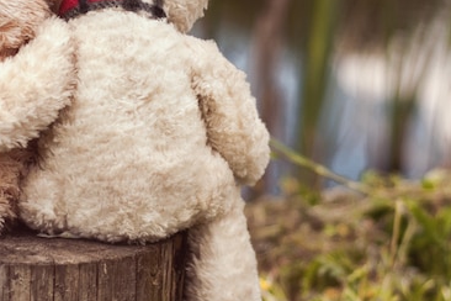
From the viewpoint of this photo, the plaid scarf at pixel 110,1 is 38.3 inches away.
